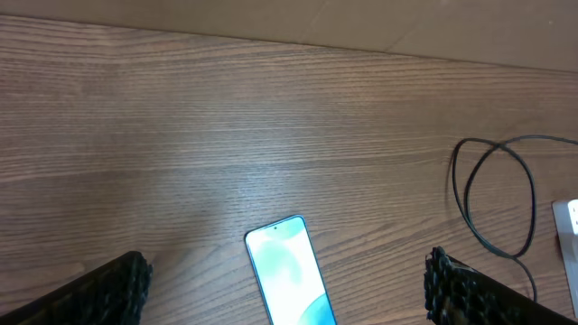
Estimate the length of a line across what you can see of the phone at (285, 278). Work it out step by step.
Real span ≈ 7.2 cm
Endpoints: (260, 287), (318, 269)
Span in pixels = √((318 - 260)² + (287 - 269)²) = 61 px
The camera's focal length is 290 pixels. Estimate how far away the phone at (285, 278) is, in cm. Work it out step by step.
Distance = focal length · real span / span in pixels = 290 · 7.2 / 61 = 34.2 cm
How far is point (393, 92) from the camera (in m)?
0.448
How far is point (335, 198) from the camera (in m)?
0.390
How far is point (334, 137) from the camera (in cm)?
40.3
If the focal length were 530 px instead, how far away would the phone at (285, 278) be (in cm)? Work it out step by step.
Distance = focal length · real span / span in pixels = 530 · 7.2 / 61 = 62.6 cm
